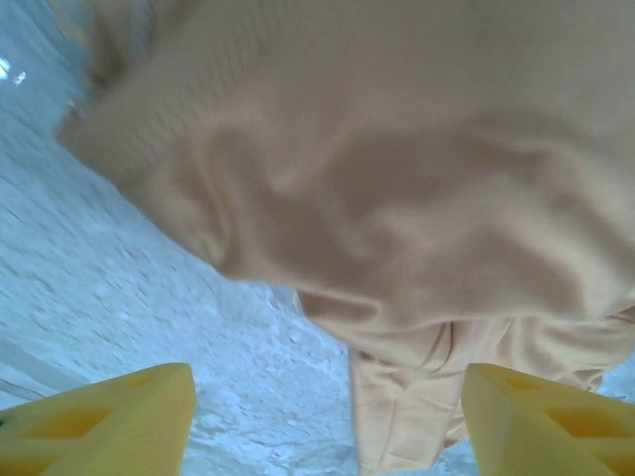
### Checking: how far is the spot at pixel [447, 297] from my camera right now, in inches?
4.5 inches

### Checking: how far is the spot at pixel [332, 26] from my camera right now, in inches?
3.3 inches

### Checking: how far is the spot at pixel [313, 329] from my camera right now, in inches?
5.9 inches

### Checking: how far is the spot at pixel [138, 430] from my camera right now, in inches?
2.7 inches

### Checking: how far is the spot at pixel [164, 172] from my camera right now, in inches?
3.6 inches

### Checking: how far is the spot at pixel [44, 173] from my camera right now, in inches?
3.7 inches

